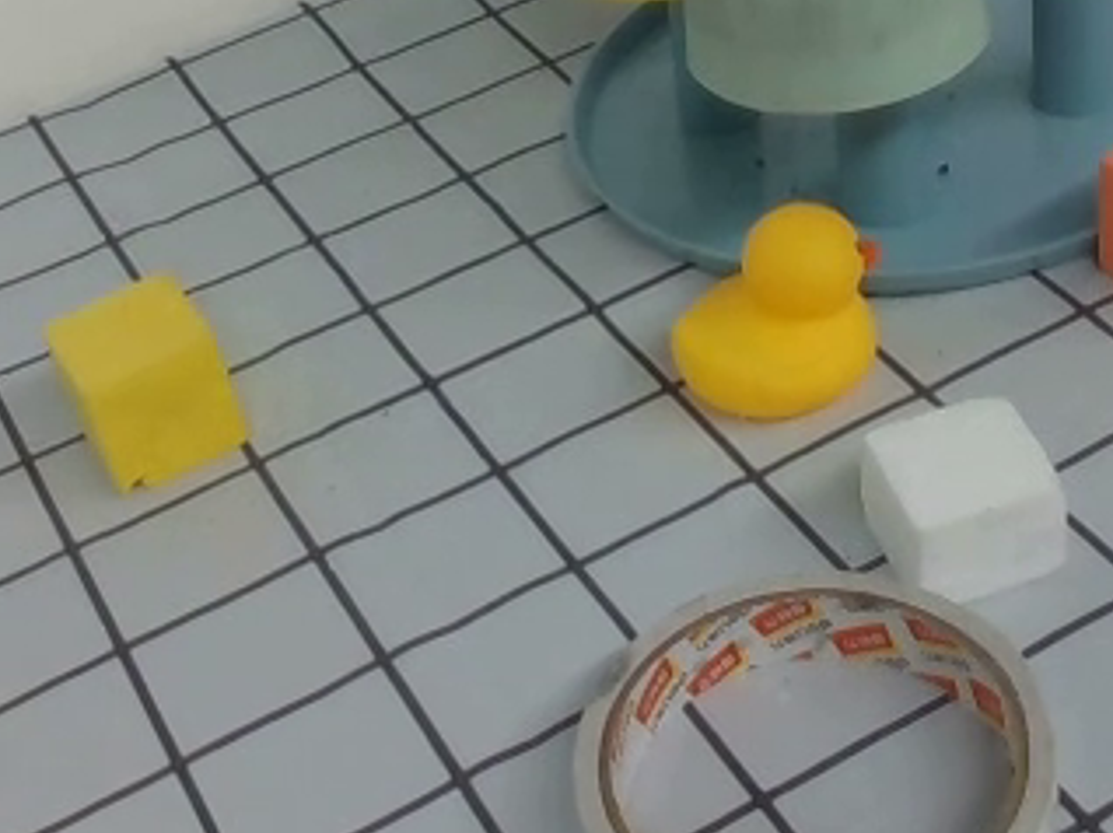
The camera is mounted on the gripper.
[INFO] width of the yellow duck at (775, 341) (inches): 2.1
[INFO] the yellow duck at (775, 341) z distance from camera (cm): 50.0
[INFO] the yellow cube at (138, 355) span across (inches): 1.4
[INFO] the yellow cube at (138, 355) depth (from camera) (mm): 512
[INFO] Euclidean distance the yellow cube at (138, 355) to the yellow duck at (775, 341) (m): 0.153
